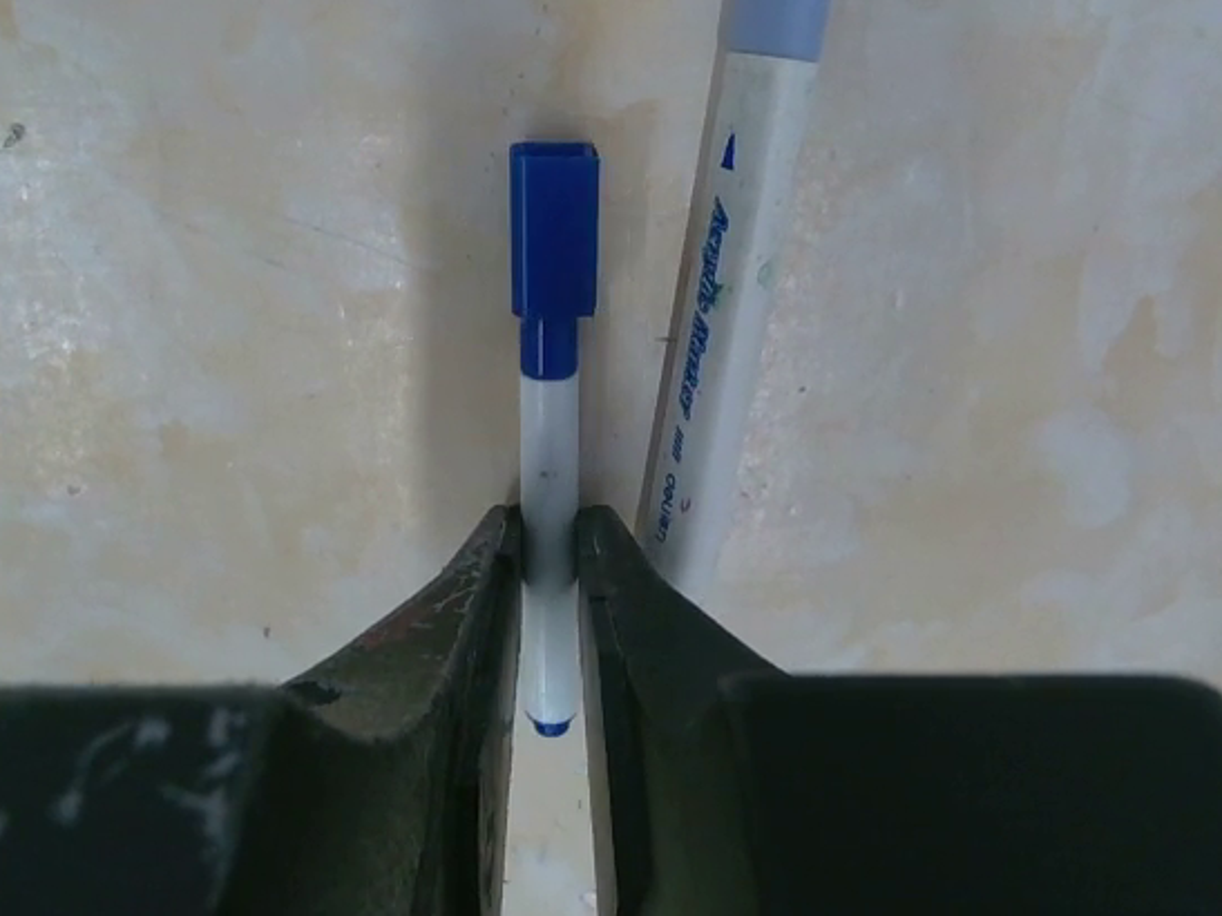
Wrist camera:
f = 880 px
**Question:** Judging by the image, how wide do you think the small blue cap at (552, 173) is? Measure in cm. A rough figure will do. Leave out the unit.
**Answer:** 1

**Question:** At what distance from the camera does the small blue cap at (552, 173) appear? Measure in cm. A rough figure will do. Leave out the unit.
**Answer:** 11

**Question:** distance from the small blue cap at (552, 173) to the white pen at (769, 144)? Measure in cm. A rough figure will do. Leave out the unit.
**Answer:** 3

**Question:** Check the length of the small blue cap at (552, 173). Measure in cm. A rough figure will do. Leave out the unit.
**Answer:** 3

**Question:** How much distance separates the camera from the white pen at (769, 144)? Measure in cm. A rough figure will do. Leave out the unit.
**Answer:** 12

